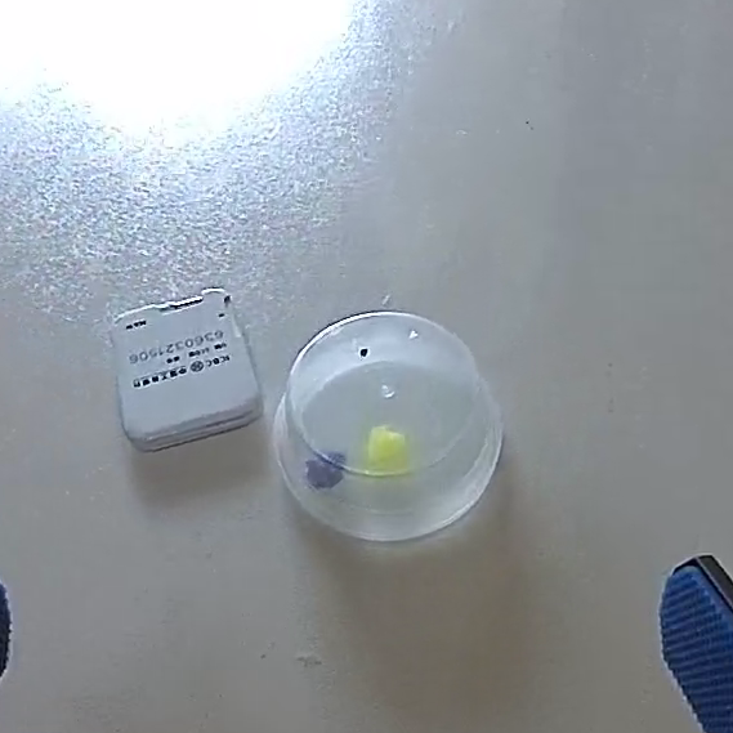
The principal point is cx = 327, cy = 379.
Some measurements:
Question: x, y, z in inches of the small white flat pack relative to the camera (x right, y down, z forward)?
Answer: (-1.6, 0.4, 8.7)

